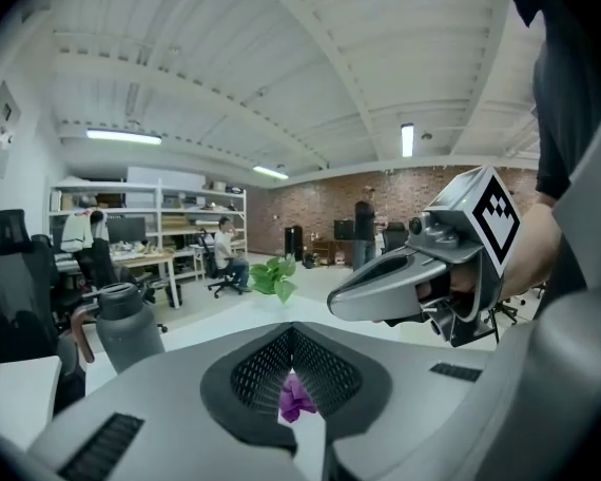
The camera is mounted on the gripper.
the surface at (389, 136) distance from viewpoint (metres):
2.73
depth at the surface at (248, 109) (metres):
2.04
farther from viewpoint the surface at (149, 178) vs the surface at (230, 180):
surface at (230, 180)
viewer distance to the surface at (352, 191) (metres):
4.12
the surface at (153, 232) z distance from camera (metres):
2.22
